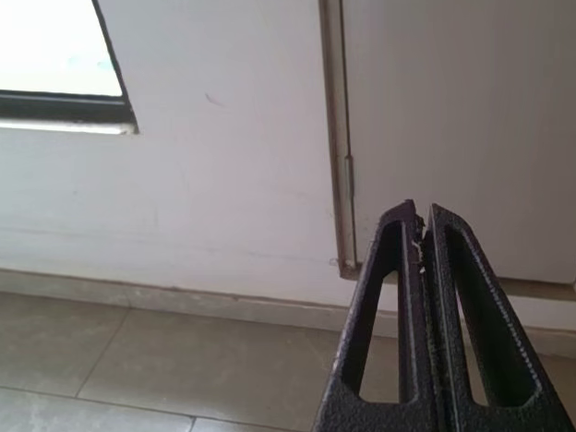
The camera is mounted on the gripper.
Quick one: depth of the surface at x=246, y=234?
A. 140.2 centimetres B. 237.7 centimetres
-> A
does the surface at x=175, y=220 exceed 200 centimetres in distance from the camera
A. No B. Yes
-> A
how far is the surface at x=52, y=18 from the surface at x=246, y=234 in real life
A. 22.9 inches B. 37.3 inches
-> A
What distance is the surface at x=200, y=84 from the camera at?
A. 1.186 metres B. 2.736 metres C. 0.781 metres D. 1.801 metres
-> A
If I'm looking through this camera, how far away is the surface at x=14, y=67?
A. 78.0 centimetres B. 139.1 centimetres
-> B
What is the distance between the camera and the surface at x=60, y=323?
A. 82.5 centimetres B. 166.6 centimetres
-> B
